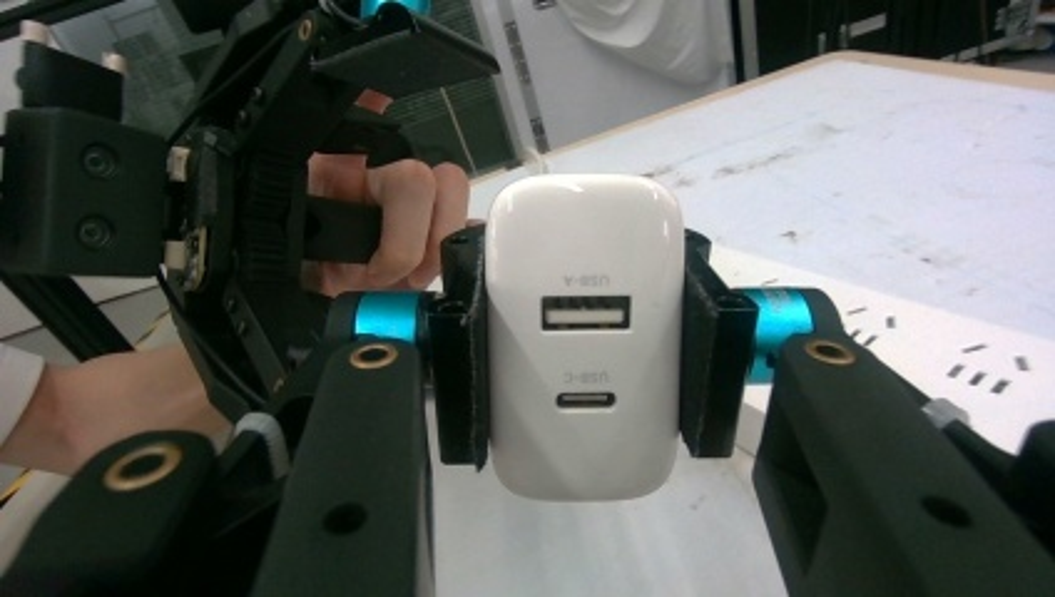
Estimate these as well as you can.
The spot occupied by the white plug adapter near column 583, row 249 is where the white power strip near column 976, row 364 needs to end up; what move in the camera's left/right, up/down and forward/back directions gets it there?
left: 5.8 inches, up: 1.2 inches, back: 3.7 inches
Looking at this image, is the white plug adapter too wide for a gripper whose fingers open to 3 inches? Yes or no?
no
